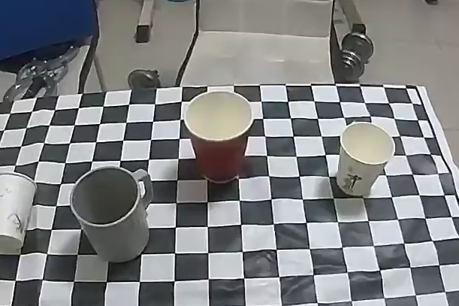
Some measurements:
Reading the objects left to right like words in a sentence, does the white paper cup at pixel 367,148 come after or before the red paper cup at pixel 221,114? After.
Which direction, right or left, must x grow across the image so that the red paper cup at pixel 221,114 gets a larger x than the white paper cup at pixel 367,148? Left.
